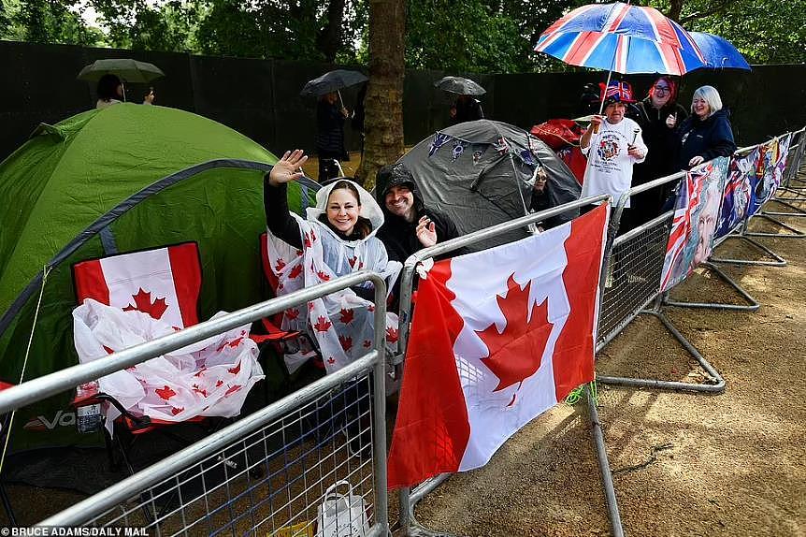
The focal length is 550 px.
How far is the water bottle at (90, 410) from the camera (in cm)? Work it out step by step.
Opposite edges: (85, 383), (93, 432)
True size ≈ 25.8 cm
Apparent size = sqrt((93 - 85)^2 + (432 - 383)^2) = 50 px
Depth = focal length * true size / apparent size = 550 * 25.8 / 50 = 283.8 cm
